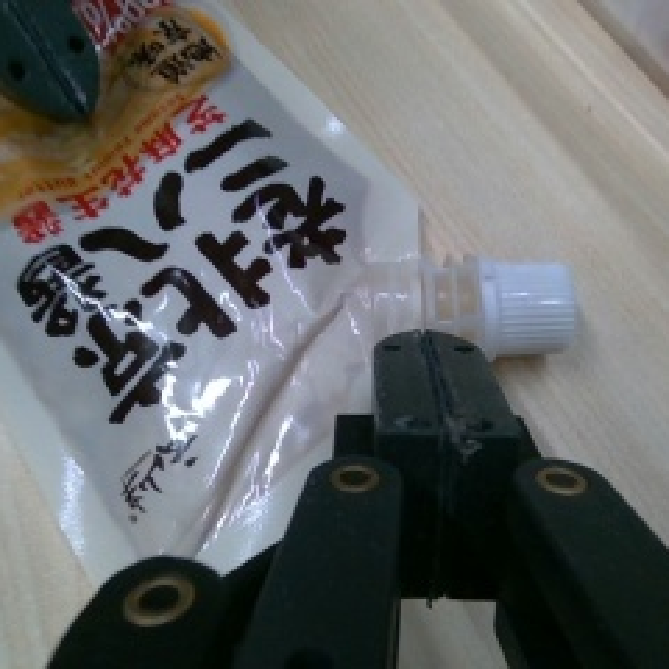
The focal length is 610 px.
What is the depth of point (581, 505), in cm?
6.4
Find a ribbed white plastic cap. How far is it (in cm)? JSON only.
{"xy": [528, 294], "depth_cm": 11.5}
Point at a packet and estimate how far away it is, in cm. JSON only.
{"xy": [160, 252], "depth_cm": 10.8}
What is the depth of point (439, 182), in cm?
13.6
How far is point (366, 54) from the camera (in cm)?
14.9
